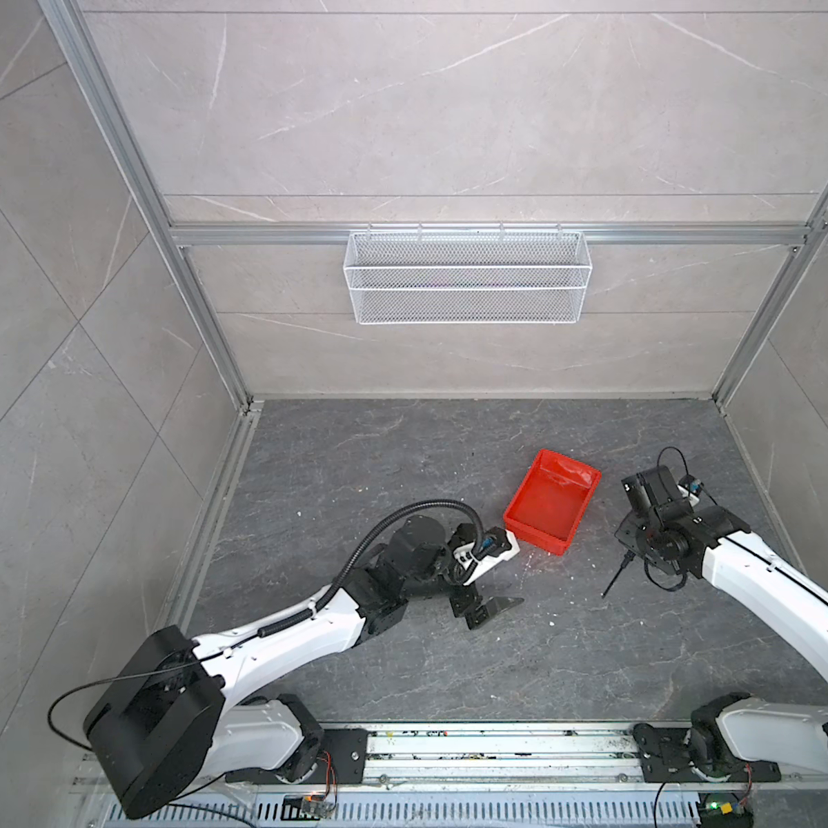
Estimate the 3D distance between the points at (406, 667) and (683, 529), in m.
0.508
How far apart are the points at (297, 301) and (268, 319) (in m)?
0.088
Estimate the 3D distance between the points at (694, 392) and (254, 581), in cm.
109.8
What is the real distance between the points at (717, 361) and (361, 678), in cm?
103.6
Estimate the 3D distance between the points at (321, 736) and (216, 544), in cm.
47.1
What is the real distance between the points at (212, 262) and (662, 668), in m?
1.120
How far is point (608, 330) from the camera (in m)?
1.124
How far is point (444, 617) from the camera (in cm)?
88.8
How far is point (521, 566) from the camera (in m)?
0.952
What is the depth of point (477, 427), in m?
1.175
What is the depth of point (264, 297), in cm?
105.8
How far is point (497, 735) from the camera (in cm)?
78.1
